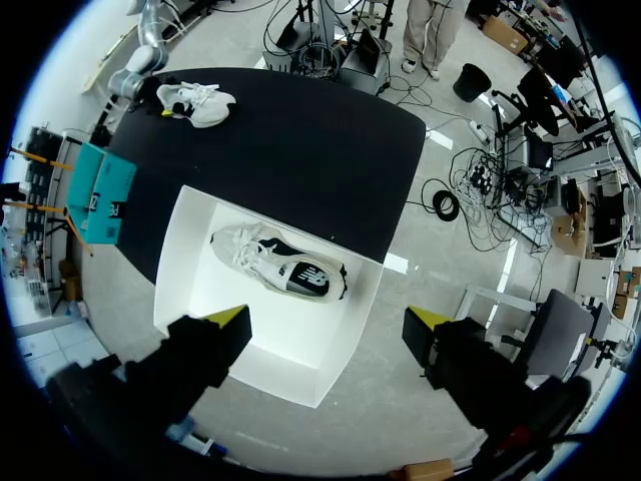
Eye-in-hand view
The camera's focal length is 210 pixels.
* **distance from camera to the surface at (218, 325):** 7.5 cm
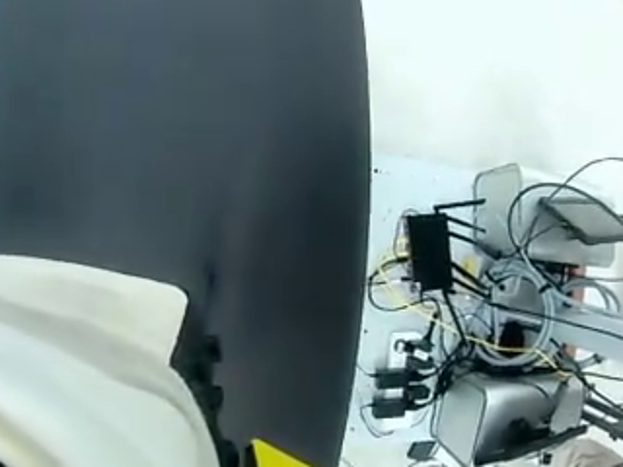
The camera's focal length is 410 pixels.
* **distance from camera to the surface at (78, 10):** 33.3 cm
